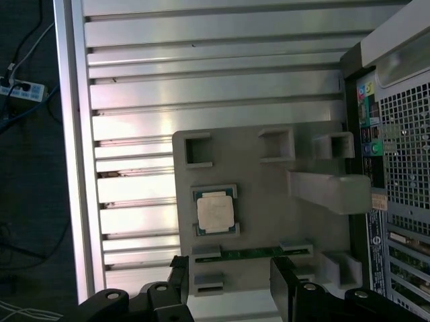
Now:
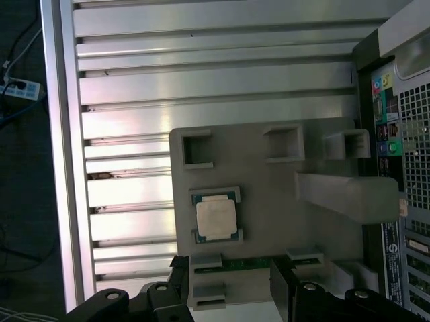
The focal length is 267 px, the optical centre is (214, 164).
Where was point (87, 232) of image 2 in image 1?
[97, 226]
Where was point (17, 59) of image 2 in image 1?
[22, 61]
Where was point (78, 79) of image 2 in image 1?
[89, 86]
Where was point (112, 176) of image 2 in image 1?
[120, 175]
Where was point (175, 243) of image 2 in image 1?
[177, 236]
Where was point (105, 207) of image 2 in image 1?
[113, 203]
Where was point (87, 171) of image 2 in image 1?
[97, 170]
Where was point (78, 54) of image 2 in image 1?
[89, 63]
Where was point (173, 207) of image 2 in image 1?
[175, 203]
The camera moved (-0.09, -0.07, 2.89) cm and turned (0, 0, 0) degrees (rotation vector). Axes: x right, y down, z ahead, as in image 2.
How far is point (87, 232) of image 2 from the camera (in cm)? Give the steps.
Same point in image 1: (97, 226)
Lens distortion: small
Without the rotation = (97, 226) rotated by (0, 0, 0) degrees = (97, 226)
Disparity in x = 97 - 87 = 10 px
Pixels from centre = 97 - 214 = -117 px
Depth = (focal length * move right - pixels from centre * move ahead) / disparity = (267 * (-0.09) - (-117) * 2.89) / 10 = (-24.03 - (-338.13)) / 10 = 314.1 / 10 = 31.4 cm
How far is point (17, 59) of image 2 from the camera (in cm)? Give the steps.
Same point in image 1: (22, 61)
Lens distortion: small
Without the rotation = (22, 61) rotated by (0, 0, 0) degrees = (22, 61)
Disparity in x = 22 - 17 = 5 px, too small to triangulate
Depth by eye ~ 109.7 cm
